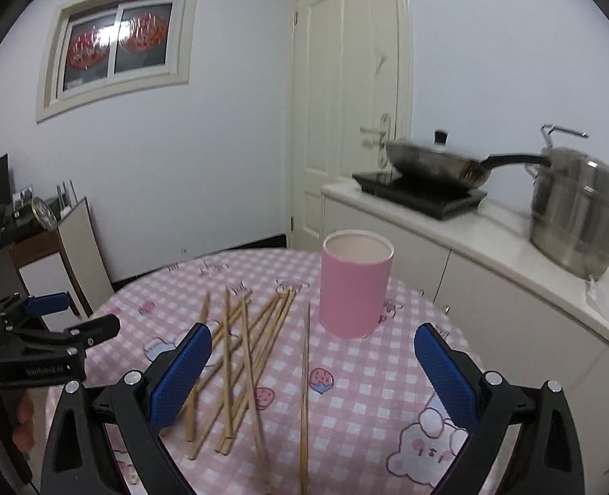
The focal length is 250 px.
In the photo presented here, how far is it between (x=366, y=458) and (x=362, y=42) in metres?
1.408

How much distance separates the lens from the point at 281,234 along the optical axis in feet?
6.456

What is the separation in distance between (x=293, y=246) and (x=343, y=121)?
3.386ft

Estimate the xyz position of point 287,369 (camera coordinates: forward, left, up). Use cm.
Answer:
(24.9, 1.8, -13.1)

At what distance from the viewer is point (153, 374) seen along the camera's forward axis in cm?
7.1

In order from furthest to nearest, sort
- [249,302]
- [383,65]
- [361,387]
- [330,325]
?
[383,65]
[249,302]
[330,325]
[361,387]

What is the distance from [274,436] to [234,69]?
5.725ft

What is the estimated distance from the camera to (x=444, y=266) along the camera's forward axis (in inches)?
16.91

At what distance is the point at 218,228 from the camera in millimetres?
1670

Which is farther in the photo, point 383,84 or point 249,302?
point 383,84

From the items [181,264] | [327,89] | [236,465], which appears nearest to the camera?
[236,465]

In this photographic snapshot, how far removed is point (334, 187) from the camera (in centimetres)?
68.7

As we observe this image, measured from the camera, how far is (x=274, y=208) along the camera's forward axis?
1.850m

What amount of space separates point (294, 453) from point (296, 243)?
1.739 meters

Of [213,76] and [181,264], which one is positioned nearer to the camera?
[181,264]

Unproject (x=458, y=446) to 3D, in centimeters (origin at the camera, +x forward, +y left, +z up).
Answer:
(14.6, -14.2, -18.5)

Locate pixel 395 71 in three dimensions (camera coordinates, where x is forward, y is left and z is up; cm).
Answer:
(83.2, -37.9, 75.3)

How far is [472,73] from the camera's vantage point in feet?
1.898

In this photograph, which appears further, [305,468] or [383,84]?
[383,84]

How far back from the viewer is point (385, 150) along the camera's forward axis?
1031mm

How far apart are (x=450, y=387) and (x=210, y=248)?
5.822ft

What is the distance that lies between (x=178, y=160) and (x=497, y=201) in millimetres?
1618

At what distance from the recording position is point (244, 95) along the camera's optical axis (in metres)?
1.383
